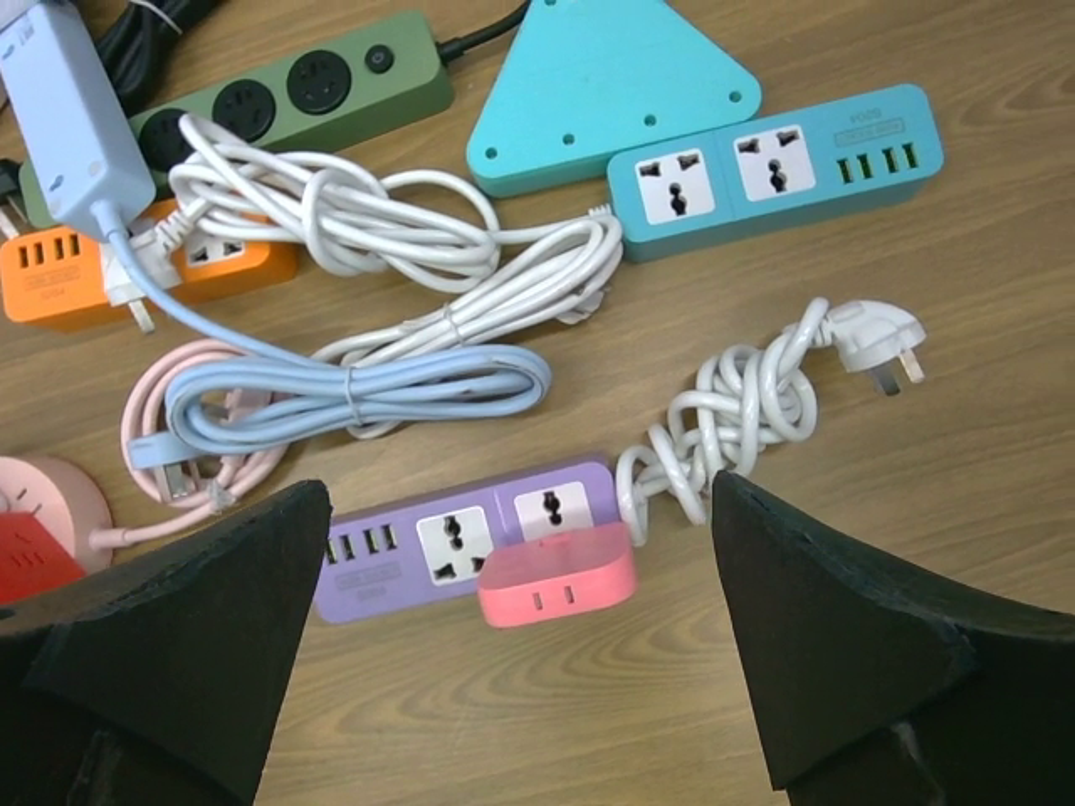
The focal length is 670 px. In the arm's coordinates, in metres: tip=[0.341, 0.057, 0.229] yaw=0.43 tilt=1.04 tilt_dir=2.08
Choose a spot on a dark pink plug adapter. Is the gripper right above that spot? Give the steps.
Dark pink plug adapter: at (573, 571)
Going straight down, the gripper lands at: (574, 503)
Gap right in the image: about 0.003 m
Gap up in the image: about -0.027 m
Image right, in the arm's axes = (cos(yaw), sin(yaw)) = (cos(0.43), sin(0.43)) = (0.909, 0.417)
Image up, in the arm's axes = (-sin(yaw), cos(yaw)) = (-0.417, 0.909)
Move = gap right * image right + gap up * image up = 0.003 * (0.909, 0.417) + (-0.027) * (-0.417, 0.909) = (0.014, -0.023) m
Goal = tip + move = (0.341, 0.057) + (0.014, -0.023) = (0.355, 0.034) m
Length of the move = sqrt(0.014^2 + (-0.023)^2) = 0.027 m
Lined up (within 0.02 m)? 0.027 >= 0.02, so no
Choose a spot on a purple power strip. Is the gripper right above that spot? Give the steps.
Purple power strip: at (400, 554)
Going straight down, the gripper lands at: (574, 503)
Gap right in the image: about -0.086 m
Gap up in the image: about -0.024 m
Image right, in the arm's axes = (cos(yaw), sin(yaw)) = (cos(0.43), sin(0.43)) = (0.909, 0.417)
Image up, in the arm's axes = (-sin(yaw), cos(yaw)) = (-0.417, 0.909)
Move = gap right * image right + gap up * image up = -0.086 * (0.909, 0.417) + (-0.024) * (-0.417, 0.909) = (-0.068, -0.058) m
Goal = tip + move = (0.341, 0.057) + (-0.068, -0.058) = (0.273, -0.001) m
Length of the move = sqrt((-0.068)^2 + (-0.058)^2) = 0.089 m
Lined up (within 0.02 m)? 0.089 >= 0.02, so no
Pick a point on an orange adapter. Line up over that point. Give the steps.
Orange adapter: at (51, 267)
Going straight down, the gripper lands at: (574, 503)
Gap right in the image: about -0.287 m
Gap up in the image: about 0.130 m
Image right, in the arm's axes = (cos(yaw), sin(yaw)) = (cos(0.43), sin(0.43)) = (0.909, 0.417)
Image up, in the arm's axes = (-sin(yaw), cos(yaw)) = (-0.417, 0.909)
Move = gap right * image right + gap up * image up = -0.287 * (0.909, 0.417) + 0.130 * (-0.417, 0.909) = (-0.315, -0.002) m
Goal = tip + move = (0.341, 0.057) + (-0.315, -0.002) = (0.026, 0.055) m
Length of the move = sqrt((-0.315)^2 + (-0.002)^2) = 0.315 m
Lined up already (within 0.02 m)? 0.315 >= 0.02, so no
